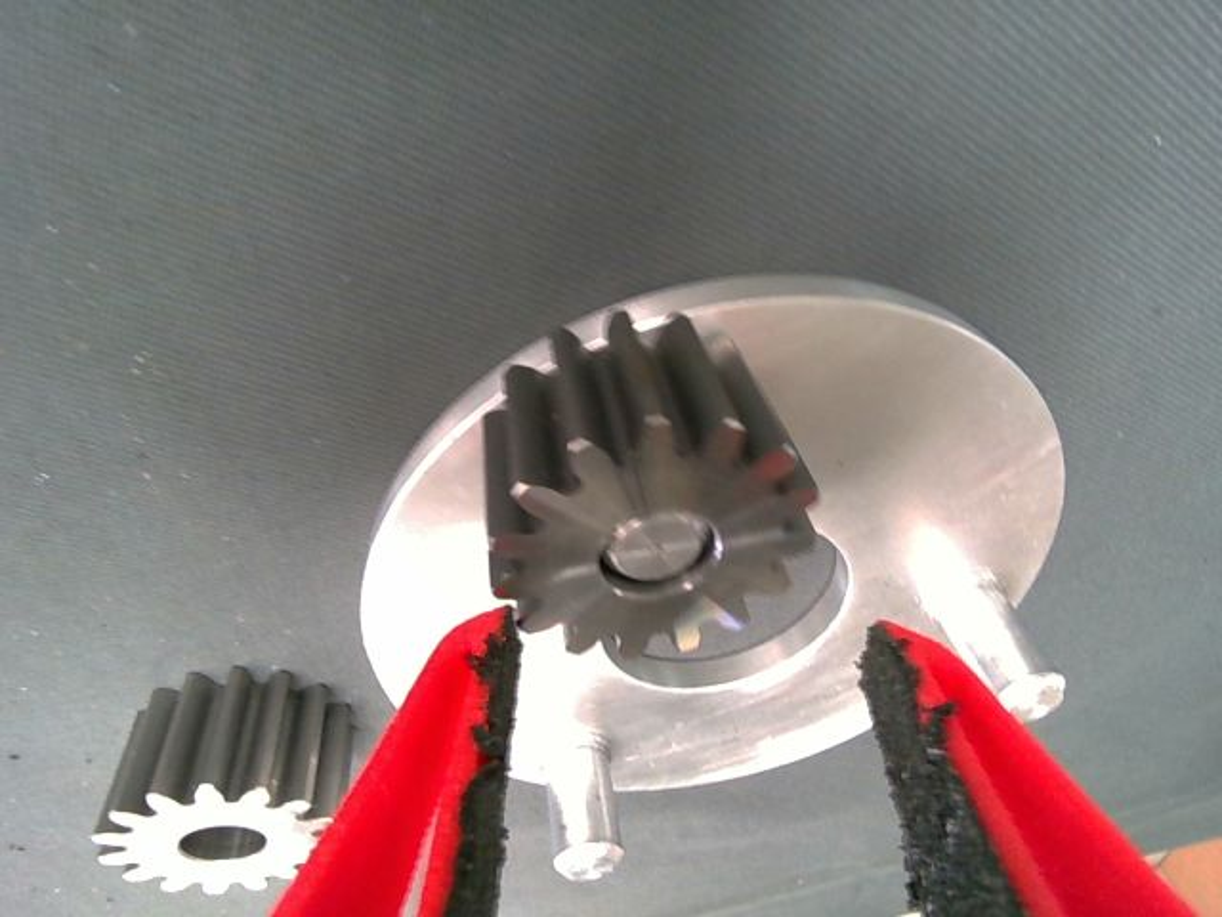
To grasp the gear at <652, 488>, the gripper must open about 42 mm.
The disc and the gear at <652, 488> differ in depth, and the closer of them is the gear.
